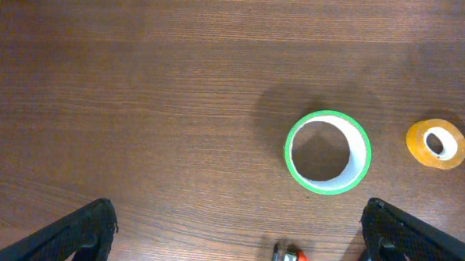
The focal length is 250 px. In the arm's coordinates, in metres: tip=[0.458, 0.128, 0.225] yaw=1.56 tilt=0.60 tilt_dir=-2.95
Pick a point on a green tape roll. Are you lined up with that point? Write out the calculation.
Green tape roll: at (343, 183)
Going straight down, the gripper lands at: (265, 171)
Error right in the image ≈ 0.085 m
Error up in the image ≈ -0.008 m
Image right, in the arm's axes = (cos(yaw), sin(yaw)) = (cos(1.56), sin(1.56)) = (0.011, 1.000)
Image up, in the arm's axes = (-sin(yaw), cos(yaw)) = (-1.000, 0.011)
Move = error right * image right + error up * image up = 0.085 * (0.011, 1.000) + (-0.008) * (-1.000, 0.011) = (0.009, 0.085) m
Target = tip + move = (0.458, 0.128) + (0.009, 0.085) = (0.467, 0.213) m
Length of the move = sqrt(0.009^2 + 0.085^2) = 0.085 m
Lined up (within 0.02 m)? 0.085 >= 0.02, so no
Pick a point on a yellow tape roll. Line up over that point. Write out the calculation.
Yellow tape roll: at (443, 160)
Going straight down, the gripper lands at: (265, 171)
Error right in the image ≈ 0.201 m
Error up in the image ≈ 0.016 m
Image right, in the arm's axes = (cos(yaw), sin(yaw)) = (cos(1.56), sin(1.56)) = (0.011, 1.000)
Image up, in the arm's axes = (-sin(yaw), cos(yaw)) = (-1.000, 0.011)
Move = error right * image right + error up * image up = 0.201 * (0.011, 1.000) + 0.016 * (-1.000, 0.011) = (-0.014, 0.201) m
Target = tip + move = (0.458, 0.128) + (-0.014, 0.201) = (0.444, 0.329) m
Length of the move = sqrt((-0.014)^2 + 0.201^2) = 0.201 m
Lined up already (within 0.02 m)? 0.201 >= 0.02, so no
